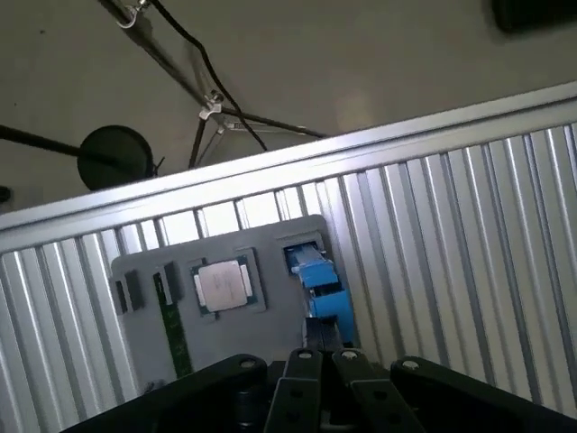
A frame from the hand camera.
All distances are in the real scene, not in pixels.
Question: Report the point-to-point distance between the point at 511,189 and the point at 415,198.
Answer: 9.3 centimeters

Question: Give me the direct distance from the point at 176,41 to the point at 112,175.
Answer: 47.6 centimeters

Question: What's the range from the camera to the point at 556,69?
Answer: 113.9 centimeters

